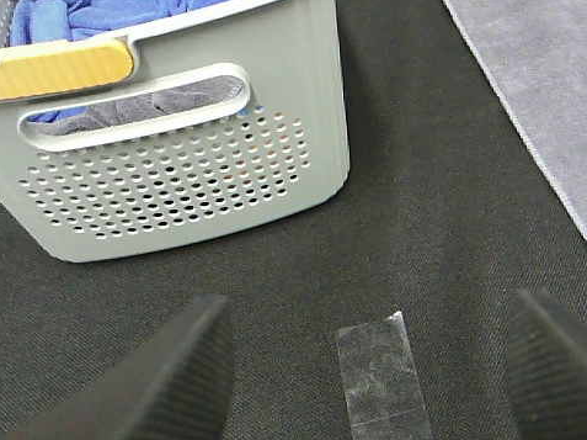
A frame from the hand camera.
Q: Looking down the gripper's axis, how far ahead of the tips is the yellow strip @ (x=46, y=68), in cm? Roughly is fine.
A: 19cm
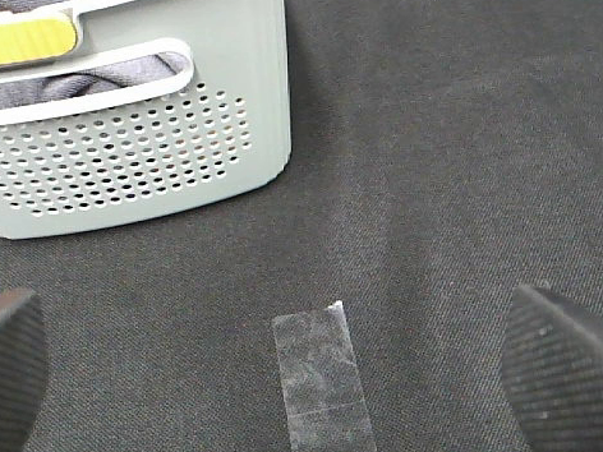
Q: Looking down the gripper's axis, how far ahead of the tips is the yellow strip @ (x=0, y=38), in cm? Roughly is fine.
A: 20cm
